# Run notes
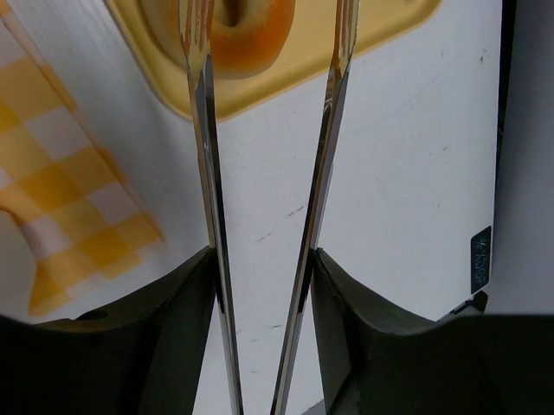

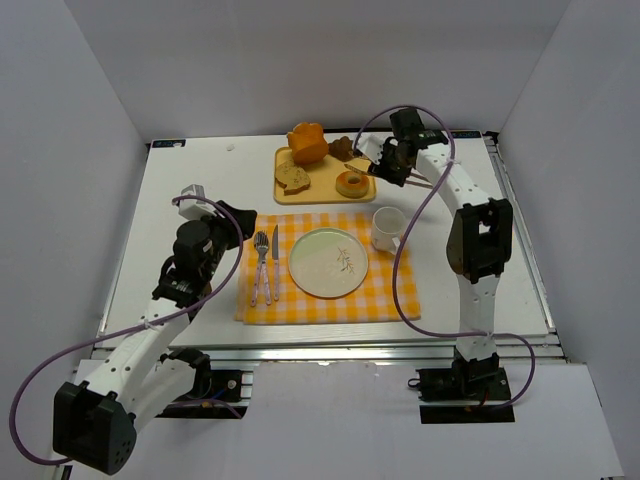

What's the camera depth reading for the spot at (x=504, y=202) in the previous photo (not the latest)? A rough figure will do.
15 inches

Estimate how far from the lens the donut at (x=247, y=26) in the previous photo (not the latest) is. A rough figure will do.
7 inches

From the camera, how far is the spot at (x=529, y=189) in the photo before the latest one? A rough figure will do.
14 inches

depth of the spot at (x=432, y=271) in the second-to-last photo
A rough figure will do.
16 inches

